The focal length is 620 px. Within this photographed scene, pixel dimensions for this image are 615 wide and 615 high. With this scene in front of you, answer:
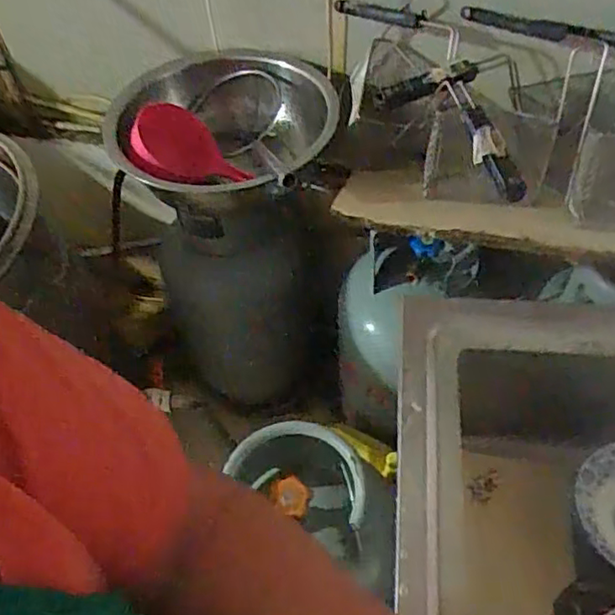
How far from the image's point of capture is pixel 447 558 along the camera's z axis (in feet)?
2.562

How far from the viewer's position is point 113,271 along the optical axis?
176.8cm

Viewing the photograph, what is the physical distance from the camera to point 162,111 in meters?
1.068

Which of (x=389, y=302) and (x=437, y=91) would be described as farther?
(x=389, y=302)

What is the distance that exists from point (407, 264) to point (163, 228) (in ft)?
2.539

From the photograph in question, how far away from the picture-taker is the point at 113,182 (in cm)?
154.6

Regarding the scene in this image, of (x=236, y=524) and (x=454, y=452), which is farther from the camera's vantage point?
(x=454, y=452)

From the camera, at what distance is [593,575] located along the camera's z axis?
79.2 cm

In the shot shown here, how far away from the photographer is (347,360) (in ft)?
3.977

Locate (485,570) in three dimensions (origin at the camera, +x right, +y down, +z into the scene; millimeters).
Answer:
(236, 350, 819)

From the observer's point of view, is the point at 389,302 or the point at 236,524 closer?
the point at 236,524

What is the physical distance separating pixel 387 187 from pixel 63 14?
772 millimetres

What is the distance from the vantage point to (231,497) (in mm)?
341

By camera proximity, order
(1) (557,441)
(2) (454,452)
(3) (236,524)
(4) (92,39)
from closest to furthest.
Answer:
(3) (236,524)
(2) (454,452)
(1) (557,441)
(4) (92,39)

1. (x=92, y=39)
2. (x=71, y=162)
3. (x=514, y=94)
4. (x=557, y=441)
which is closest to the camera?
(x=557, y=441)

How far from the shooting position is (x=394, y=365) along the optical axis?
1.140m

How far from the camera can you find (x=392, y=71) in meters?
1.151

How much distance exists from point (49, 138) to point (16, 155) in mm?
466

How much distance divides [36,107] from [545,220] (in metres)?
1.145

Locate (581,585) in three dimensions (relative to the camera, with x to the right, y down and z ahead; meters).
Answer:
(0.352, 0.356, 0.791)

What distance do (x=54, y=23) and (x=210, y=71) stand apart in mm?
433

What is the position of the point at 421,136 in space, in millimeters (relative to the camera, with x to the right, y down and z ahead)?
(189, -284, 1024)

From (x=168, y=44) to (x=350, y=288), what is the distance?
620 millimetres
